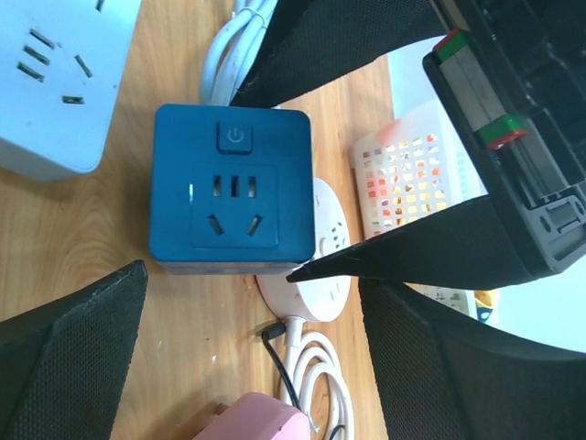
1. how far away is the white power strip at [20, 109] from the camera in this shot
A rough figure will do.
114 millimeters
2. Left or right: which way must the jaws travel to line up with the white power strip at [20, 109]?
left
